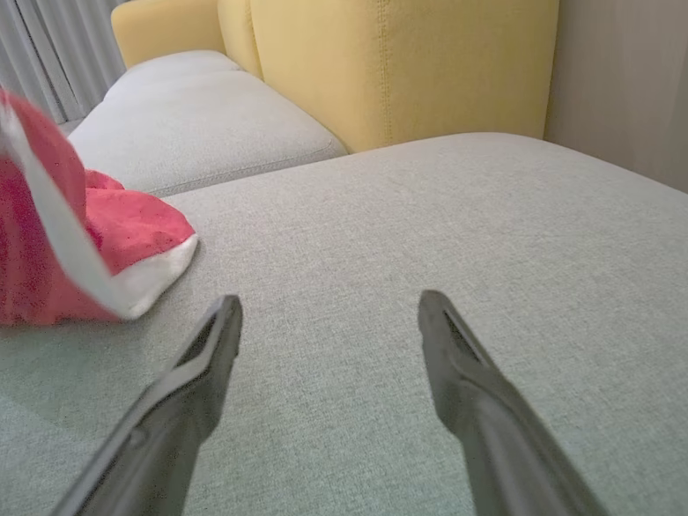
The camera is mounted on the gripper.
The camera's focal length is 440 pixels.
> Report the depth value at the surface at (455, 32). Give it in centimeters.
61.5 cm
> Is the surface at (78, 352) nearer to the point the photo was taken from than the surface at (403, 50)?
yes
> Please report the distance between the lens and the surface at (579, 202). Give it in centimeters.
35.1 cm
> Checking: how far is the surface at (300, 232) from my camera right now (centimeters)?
34.6 cm
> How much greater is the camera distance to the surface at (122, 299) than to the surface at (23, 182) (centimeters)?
4.3 cm
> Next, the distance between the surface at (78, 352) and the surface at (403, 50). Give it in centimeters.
55.8 cm
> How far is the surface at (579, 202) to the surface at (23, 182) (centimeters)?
37.5 cm
